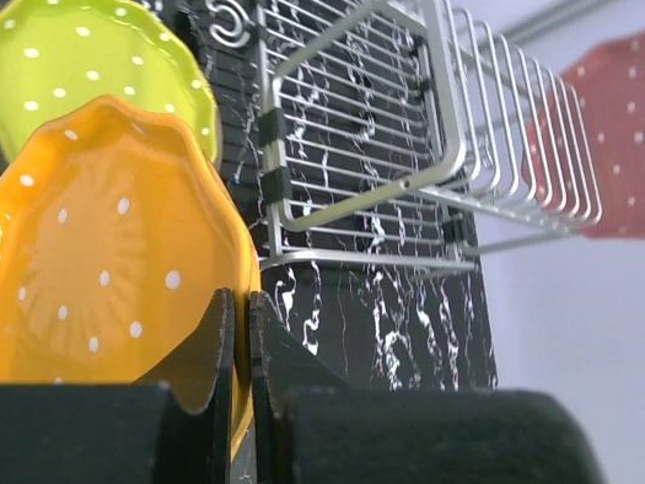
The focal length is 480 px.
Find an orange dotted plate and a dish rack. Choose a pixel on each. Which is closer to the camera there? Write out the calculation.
Orange dotted plate: pixel (108, 238), depth: about 19.8 cm
Dish rack: pixel (406, 122), depth: about 71.8 cm
Compare the depths: 19.8 < 71.8
Answer: orange dotted plate
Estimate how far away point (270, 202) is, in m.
0.427
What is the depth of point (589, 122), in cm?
46.9
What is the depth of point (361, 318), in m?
0.573
